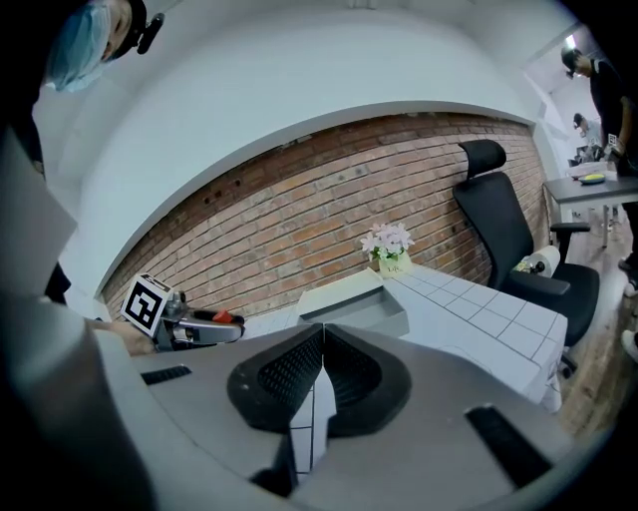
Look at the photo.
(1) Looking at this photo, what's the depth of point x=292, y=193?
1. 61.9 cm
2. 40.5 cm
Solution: 1
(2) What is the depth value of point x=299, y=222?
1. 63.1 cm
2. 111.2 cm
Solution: 1
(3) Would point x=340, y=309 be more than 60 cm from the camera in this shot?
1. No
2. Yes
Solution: 1
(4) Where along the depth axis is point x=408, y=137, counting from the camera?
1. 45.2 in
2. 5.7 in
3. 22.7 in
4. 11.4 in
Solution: 3
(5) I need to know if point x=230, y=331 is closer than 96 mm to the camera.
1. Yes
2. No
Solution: 2
